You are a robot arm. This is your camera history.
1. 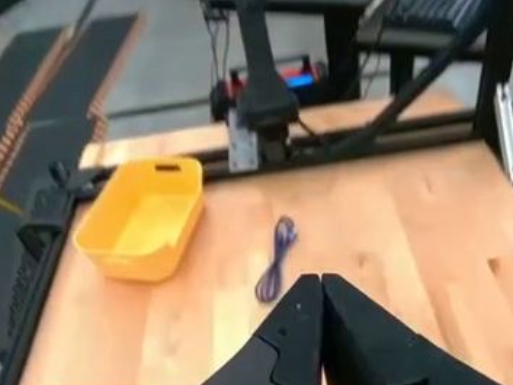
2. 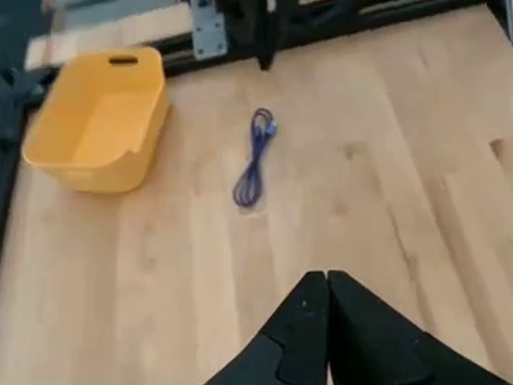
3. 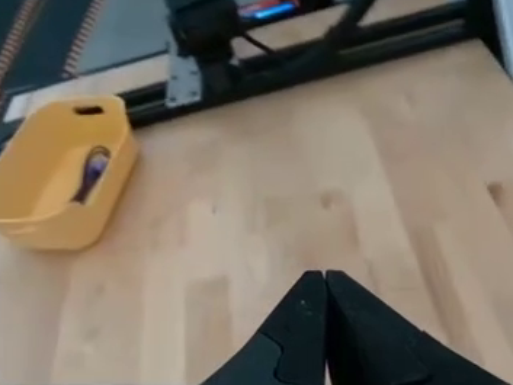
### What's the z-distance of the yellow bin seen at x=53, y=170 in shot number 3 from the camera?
661 mm

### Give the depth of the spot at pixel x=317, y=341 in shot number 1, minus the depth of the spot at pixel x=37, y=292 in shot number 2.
-499 mm

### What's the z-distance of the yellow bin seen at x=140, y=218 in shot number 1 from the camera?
787 mm

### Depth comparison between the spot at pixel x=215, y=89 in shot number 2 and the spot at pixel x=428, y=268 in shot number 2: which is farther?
the spot at pixel x=215, y=89 in shot number 2

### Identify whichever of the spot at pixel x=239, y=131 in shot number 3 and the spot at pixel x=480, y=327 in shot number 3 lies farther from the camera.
the spot at pixel x=239, y=131 in shot number 3

